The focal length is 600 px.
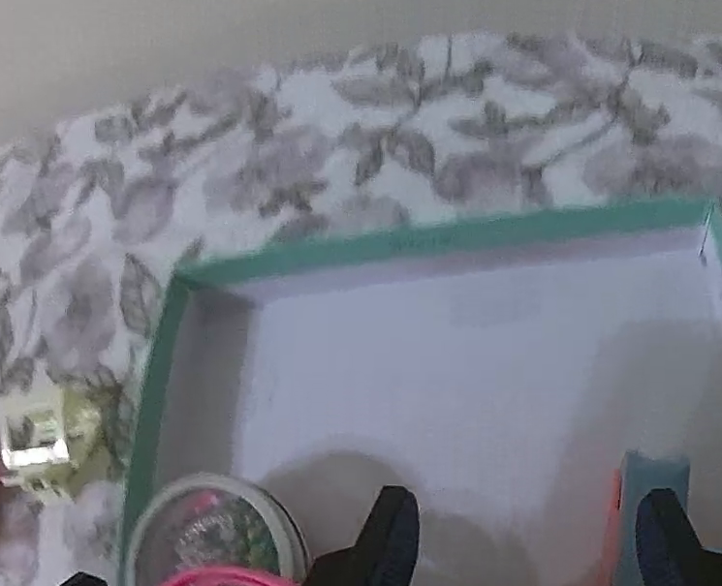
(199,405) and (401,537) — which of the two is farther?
(199,405)

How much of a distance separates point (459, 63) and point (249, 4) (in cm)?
16.2

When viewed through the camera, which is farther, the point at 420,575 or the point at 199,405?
the point at 199,405

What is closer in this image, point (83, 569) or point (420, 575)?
point (420, 575)

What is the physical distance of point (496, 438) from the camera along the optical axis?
0.20 m

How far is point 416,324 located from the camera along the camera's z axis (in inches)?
9.40

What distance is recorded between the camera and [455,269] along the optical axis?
0.798 feet

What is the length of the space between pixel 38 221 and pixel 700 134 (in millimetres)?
427

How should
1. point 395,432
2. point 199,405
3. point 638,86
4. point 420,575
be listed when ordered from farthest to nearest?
point 638,86, point 199,405, point 395,432, point 420,575

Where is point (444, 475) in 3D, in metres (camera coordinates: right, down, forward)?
(0.028, 0.064, 0.201)

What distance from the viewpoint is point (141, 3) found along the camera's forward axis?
392 millimetres

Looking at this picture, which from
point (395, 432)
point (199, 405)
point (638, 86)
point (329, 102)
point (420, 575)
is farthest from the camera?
point (329, 102)

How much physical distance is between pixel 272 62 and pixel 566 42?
0.20 meters

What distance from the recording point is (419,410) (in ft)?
0.72

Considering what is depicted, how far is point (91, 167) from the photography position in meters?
0.40

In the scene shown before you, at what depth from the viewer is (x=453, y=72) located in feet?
1.08

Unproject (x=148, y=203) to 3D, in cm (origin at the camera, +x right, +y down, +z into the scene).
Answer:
(-13.2, -5.5, 34.8)

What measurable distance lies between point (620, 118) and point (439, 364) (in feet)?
0.53

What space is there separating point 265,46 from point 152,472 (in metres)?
0.31

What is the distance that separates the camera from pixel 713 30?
0.30 metres

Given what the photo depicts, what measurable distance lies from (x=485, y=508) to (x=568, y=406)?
48mm

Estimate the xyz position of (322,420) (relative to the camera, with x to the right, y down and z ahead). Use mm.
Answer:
(-16, 49, 229)

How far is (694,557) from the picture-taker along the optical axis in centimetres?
7.5
